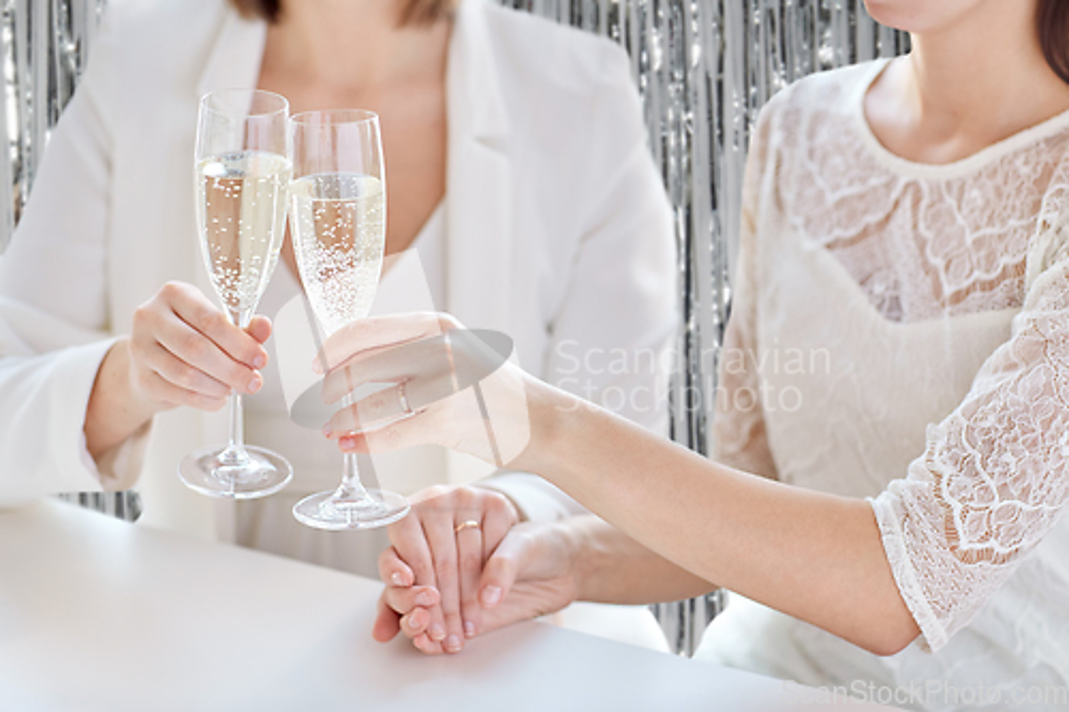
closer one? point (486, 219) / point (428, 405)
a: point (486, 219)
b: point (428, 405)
b: point (428, 405)
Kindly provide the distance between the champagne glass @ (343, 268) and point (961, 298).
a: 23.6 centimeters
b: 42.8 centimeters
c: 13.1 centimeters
b: 42.8 centimeters
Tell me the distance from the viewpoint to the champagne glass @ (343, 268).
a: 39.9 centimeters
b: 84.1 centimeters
b: 84.1 centimeters
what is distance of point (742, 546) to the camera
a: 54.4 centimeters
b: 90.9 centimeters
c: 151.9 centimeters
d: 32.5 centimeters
b: 90.9 centimeters
